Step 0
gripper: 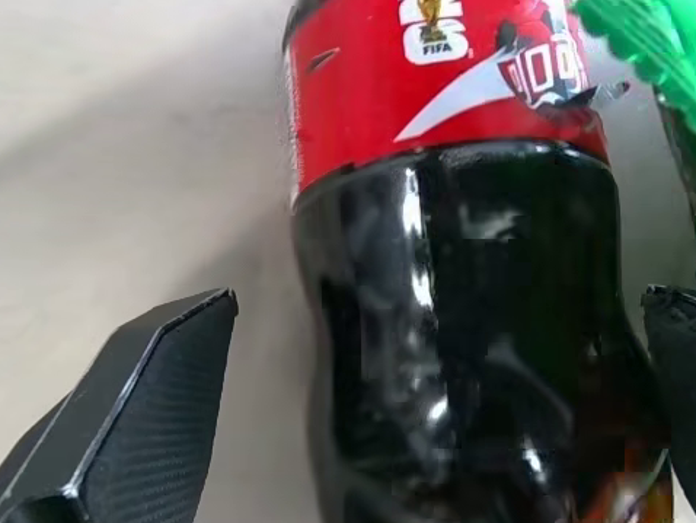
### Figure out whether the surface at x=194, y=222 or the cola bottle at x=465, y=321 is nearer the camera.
The cola bottle at x=465, y=321

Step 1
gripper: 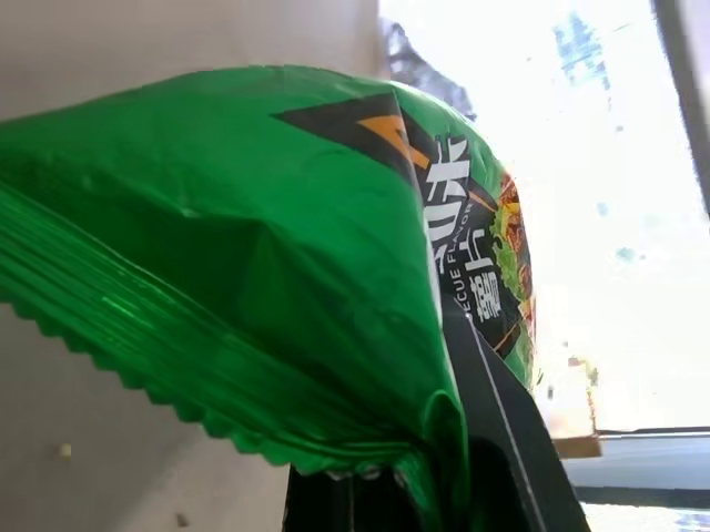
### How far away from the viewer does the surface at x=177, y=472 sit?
Around 12.2 centimeters

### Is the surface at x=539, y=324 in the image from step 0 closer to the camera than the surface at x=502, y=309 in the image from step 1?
Yes

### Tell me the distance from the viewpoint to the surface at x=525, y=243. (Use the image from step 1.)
Around 13.3 centimeters

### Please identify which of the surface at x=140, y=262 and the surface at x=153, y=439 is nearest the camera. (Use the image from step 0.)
The surface at x=153, y=439

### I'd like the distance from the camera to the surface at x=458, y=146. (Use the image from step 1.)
Around 10.3 centimeters

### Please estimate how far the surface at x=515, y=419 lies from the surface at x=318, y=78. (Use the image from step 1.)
Around 6.5 centimeters

